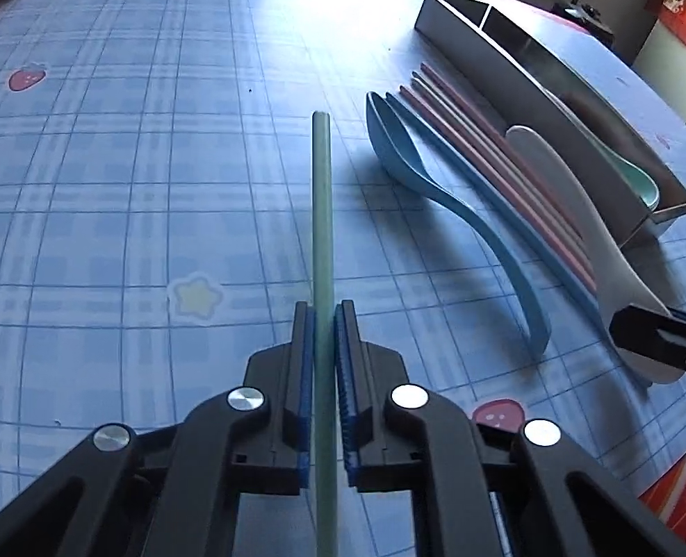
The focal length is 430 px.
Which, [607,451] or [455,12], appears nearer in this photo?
[607,451]

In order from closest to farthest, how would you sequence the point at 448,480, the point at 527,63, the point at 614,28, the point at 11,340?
the point at 448,480 < the point at 11,340 < the point at 527,63 < the point at 614,28

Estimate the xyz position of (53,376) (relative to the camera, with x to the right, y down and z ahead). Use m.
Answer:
(-0.090, 0.035, 0.110)

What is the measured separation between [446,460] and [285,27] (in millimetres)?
305

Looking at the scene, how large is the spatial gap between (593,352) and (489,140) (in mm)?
142

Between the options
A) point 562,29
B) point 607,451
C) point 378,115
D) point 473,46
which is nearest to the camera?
point 607,451

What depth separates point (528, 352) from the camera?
0.168 meters

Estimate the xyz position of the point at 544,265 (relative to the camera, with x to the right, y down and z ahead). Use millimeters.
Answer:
(103, -4, 202)

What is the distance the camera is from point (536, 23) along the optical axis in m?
0.511

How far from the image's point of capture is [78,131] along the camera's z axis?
166mm

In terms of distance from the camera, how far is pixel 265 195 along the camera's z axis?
17.6 cm

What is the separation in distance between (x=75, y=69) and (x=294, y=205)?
0.523 ft

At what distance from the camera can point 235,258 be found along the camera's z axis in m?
0.155

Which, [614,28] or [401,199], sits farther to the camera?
[614,28]

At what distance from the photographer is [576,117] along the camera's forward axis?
299mm

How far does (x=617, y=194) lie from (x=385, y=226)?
14.2 cm

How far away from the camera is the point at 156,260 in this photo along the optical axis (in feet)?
0.475

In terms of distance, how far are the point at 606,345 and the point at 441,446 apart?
15.8 cm

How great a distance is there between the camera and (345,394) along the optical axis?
3.59 inches

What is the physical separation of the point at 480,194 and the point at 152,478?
0.203m

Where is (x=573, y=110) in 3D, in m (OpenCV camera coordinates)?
(0.196, -0.133, 0.301)

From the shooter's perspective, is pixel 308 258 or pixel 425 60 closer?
pixel 308 258

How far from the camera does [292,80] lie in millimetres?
233
